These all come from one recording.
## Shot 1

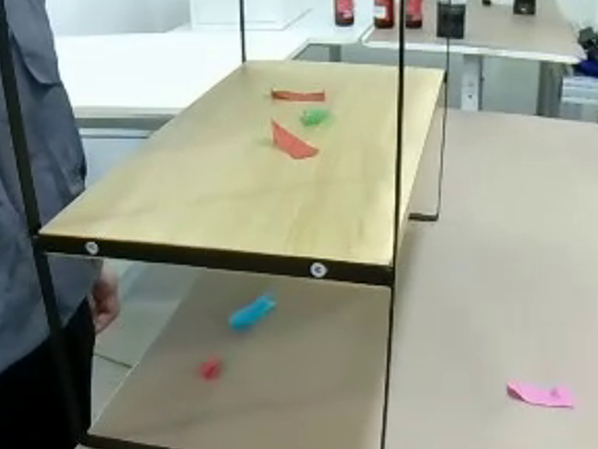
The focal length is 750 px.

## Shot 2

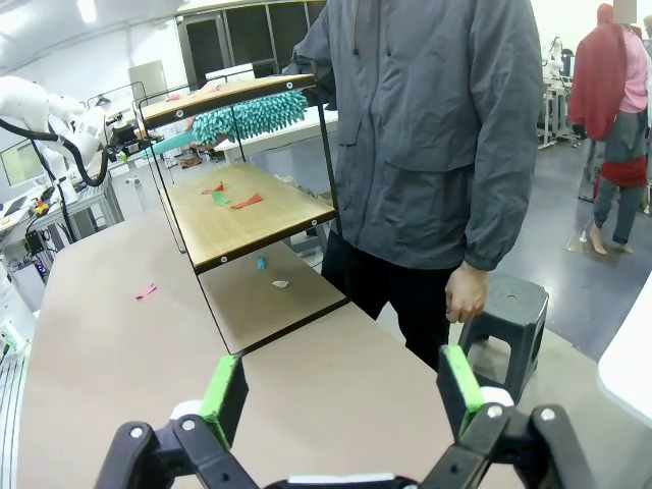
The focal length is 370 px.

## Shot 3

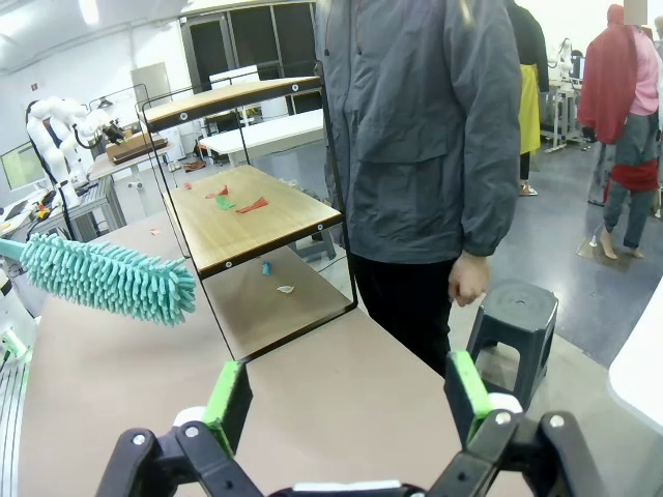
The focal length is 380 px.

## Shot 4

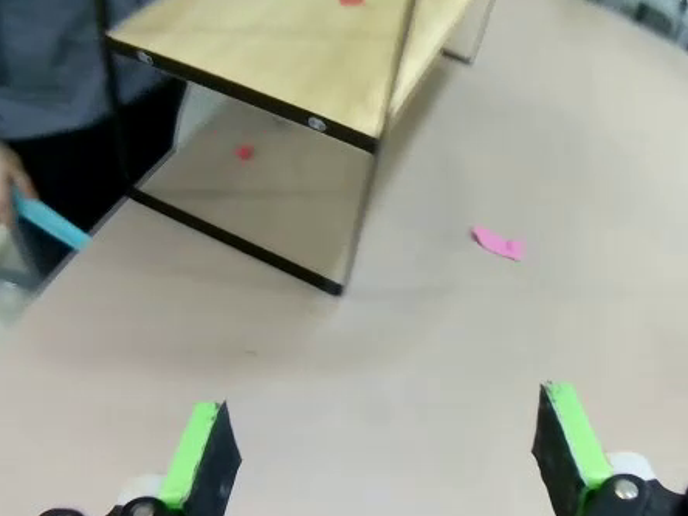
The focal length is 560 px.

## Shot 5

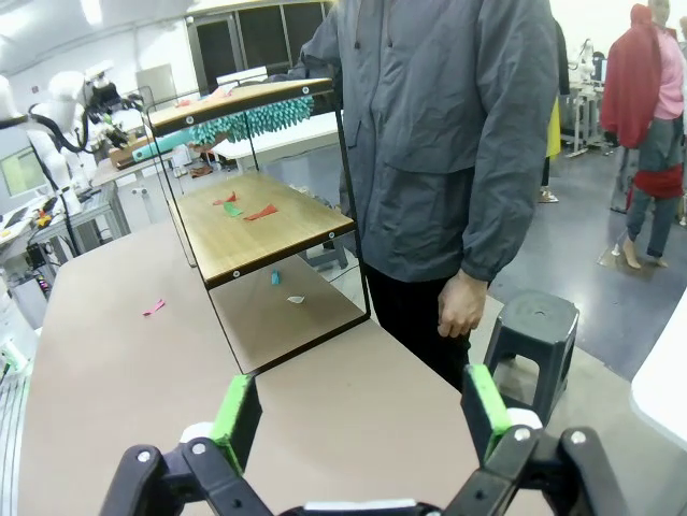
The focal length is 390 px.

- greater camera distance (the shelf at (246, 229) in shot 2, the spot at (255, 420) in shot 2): the shelf at (246, 229) in shot 2
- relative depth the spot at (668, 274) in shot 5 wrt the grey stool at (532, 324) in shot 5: 0.515 m
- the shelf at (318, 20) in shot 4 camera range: 0.379 m
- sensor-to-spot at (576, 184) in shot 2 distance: 2.548 m
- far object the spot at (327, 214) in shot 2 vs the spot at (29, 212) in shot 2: the spot at (29, 212) in shot 2
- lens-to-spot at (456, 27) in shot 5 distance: 0.468 m
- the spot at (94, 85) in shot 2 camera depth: 4.593 m
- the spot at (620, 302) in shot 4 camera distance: 0.474 m
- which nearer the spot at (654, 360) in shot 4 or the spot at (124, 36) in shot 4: the spot at (124, 36) in shot 4
